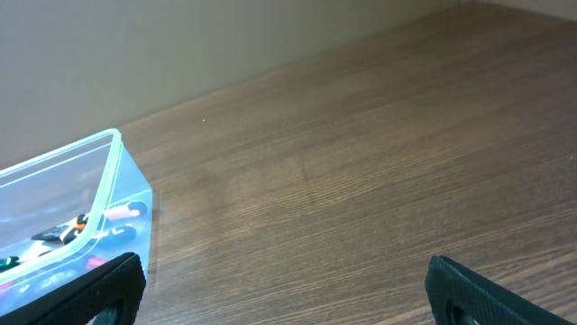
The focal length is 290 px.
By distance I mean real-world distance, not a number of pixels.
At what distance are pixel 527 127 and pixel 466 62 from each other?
0.564ft

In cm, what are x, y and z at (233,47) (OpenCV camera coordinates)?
(-10.0, -21.9, 56.2)

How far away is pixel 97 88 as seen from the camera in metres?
0.551

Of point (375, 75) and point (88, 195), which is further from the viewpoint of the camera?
point (375, 75)

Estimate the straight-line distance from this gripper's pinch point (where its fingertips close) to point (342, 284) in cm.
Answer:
16.6

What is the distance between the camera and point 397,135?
1.176 feet

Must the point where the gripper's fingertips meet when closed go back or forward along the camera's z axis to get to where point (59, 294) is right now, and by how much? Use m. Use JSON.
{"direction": "back", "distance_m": 0.030}

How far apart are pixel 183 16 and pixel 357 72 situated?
0.320m

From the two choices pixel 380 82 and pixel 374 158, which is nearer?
pixel 374 158

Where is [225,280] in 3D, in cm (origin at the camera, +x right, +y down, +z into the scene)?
(-5.6, 11.0, 27.0)

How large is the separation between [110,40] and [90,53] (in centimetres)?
4.5

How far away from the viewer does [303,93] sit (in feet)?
1.629

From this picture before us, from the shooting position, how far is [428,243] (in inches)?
9.73

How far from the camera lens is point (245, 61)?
1.916 ft

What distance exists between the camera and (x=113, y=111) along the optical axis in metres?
0.586

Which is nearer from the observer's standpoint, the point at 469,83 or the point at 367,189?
the point at 367,189

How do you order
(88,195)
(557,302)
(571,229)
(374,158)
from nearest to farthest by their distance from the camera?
(557,302), (571,229), (374,158), (88,195)

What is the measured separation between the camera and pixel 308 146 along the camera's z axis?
1.270 feet

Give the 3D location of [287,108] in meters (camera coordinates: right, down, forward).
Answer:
(0.002, -0.085, 0.473)

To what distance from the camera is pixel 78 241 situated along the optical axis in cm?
21.3

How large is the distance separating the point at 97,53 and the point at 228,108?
25.2 cm

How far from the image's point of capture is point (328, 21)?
573 mm

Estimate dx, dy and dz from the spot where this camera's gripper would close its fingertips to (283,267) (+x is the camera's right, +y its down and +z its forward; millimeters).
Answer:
(-2, 61, 170)

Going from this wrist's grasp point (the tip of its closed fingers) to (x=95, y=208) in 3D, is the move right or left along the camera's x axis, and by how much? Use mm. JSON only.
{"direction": "left", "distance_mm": 158}

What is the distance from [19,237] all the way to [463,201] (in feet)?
1.750

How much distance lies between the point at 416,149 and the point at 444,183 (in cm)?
5.7

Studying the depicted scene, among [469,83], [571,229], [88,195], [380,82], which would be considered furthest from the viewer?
[380,82]
